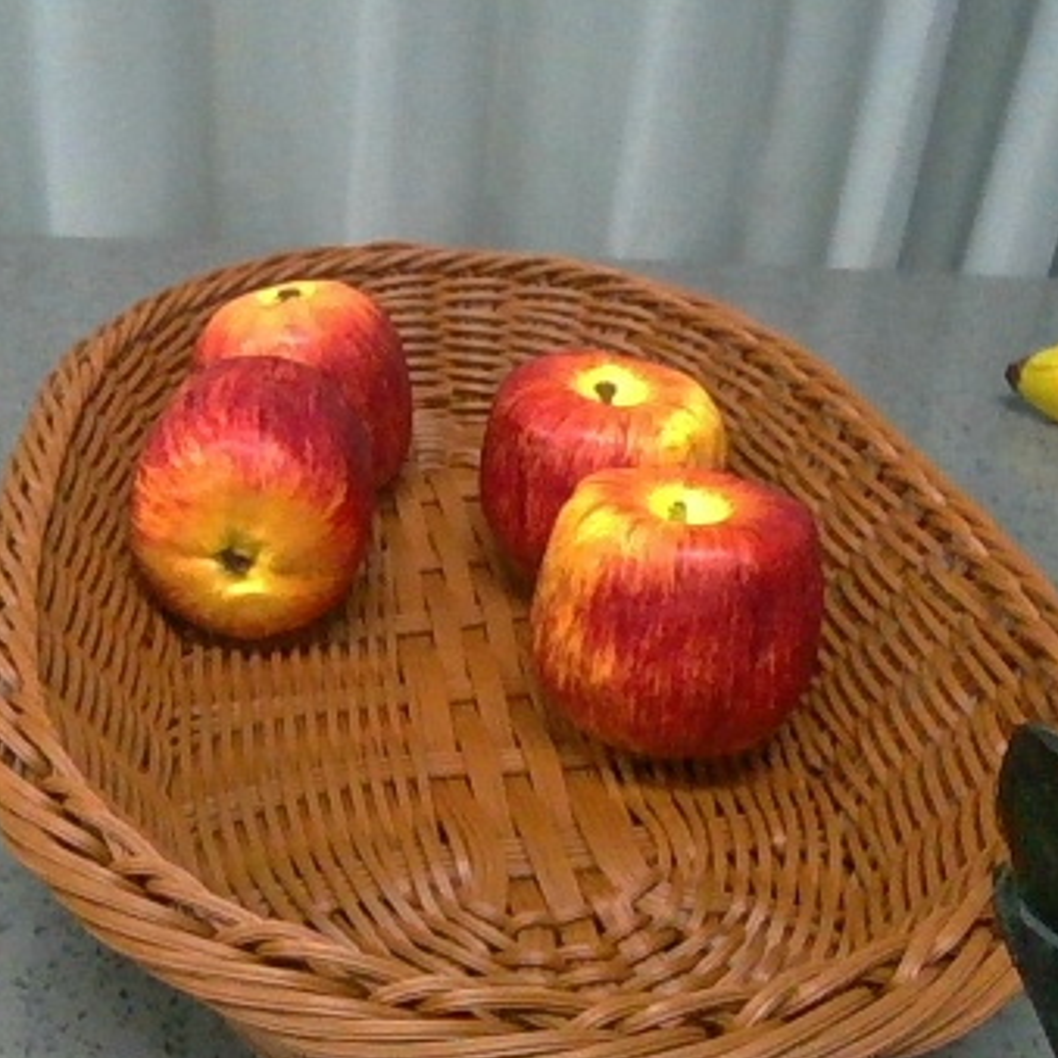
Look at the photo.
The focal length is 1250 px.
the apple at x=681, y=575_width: 0.065 metres
